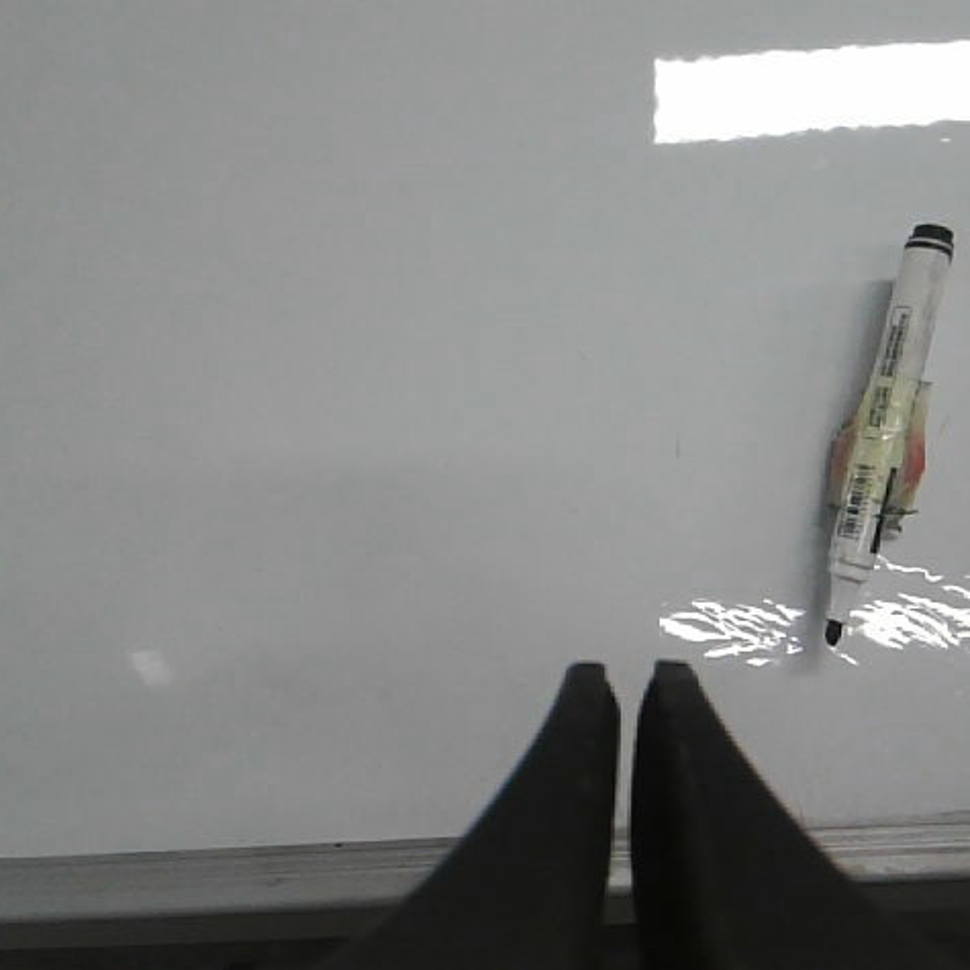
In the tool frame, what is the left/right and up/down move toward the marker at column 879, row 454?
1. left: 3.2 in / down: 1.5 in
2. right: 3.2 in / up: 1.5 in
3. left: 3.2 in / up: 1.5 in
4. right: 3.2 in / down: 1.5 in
4
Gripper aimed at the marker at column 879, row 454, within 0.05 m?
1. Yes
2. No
2
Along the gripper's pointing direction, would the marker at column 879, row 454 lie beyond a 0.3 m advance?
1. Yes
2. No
2
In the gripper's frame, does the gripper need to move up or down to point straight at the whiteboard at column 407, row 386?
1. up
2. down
2
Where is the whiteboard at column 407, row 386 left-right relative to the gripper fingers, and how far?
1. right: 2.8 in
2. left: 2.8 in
2
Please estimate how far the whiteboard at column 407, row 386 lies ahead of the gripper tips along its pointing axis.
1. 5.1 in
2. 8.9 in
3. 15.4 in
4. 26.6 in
2
